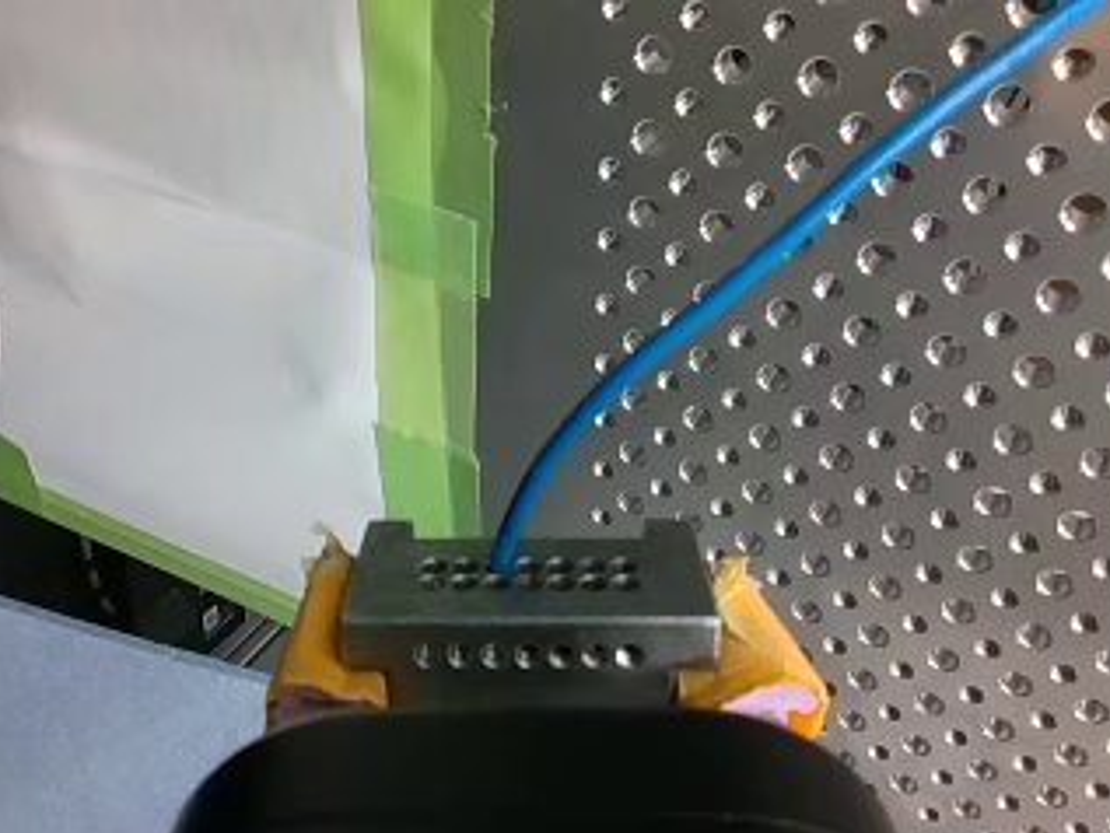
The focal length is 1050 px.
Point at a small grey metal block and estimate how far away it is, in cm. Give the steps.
Position in the image: (572, 631)
Opposite edges: (344, 614), (716, 614)
Size in the image = 716 - 344 = 372 px
Physical size ≈ 4.1 cm
Distance from the camera = focal length * physical size / size in the image = 1050 * 4.1 / 372 = 11.6 cm
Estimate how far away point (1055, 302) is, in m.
0.239
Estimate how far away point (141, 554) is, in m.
0.542
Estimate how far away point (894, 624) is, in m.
0.311
